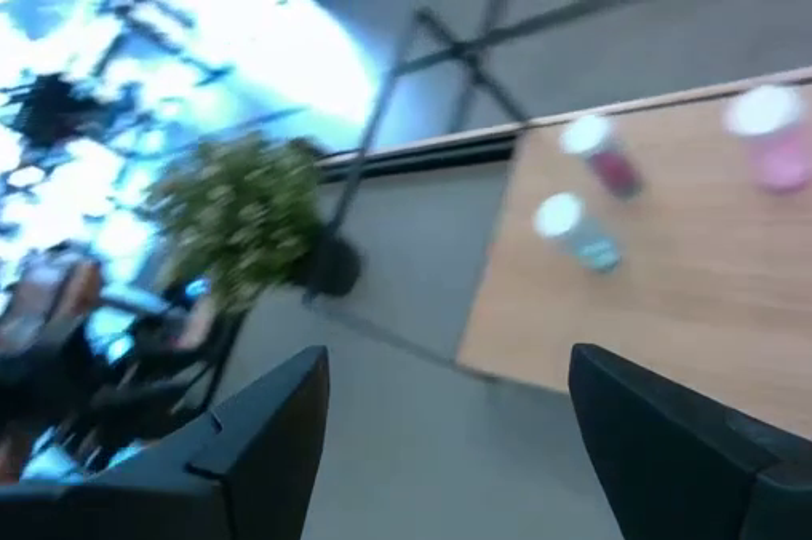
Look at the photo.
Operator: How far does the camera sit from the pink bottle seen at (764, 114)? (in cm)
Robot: 22.8 centimetres
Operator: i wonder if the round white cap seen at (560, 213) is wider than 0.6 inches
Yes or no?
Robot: yes
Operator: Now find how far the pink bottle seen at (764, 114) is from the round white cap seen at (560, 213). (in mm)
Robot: 102 millimetres
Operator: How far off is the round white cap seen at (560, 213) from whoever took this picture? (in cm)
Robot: 28.7 centimetres
